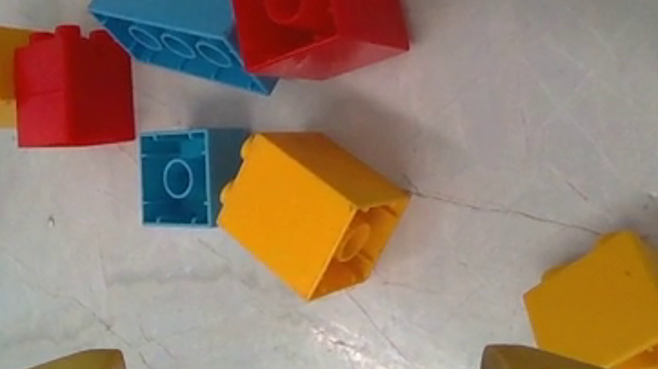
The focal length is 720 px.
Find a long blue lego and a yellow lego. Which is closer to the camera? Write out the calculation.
Long blue lego: pixel (171, 17), depth ≈ 22.1 cm
Yellow lego: pixel (308, 208), depth ≈ 19.4 cm
Comparison: 19.4 < 22.1
Closer to the camera: yellow lego
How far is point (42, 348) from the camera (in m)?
0.312
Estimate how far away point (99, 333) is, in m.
0.290
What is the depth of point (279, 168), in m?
0.200
